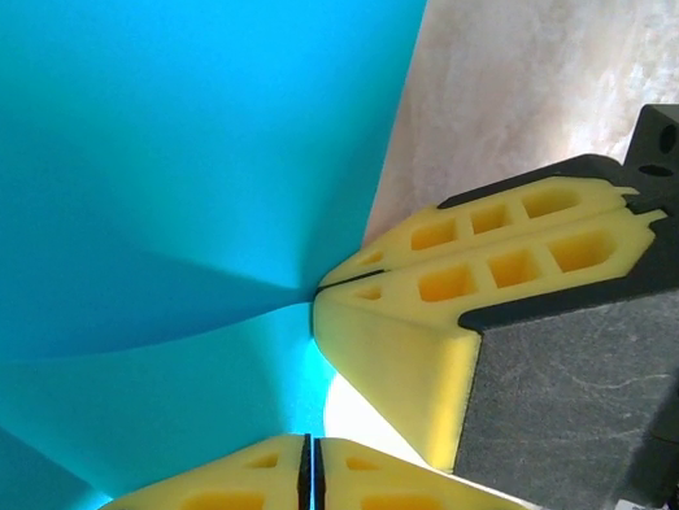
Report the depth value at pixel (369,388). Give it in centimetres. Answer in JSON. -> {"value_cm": 10.4}
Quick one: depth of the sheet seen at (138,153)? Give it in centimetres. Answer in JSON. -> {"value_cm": 7.4}
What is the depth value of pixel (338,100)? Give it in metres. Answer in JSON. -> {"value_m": 0.103}
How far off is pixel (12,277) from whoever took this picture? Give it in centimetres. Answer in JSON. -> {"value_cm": 6.5}
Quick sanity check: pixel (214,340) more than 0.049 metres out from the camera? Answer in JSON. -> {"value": true}
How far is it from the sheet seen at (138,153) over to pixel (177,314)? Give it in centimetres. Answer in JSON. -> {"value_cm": 2.8}
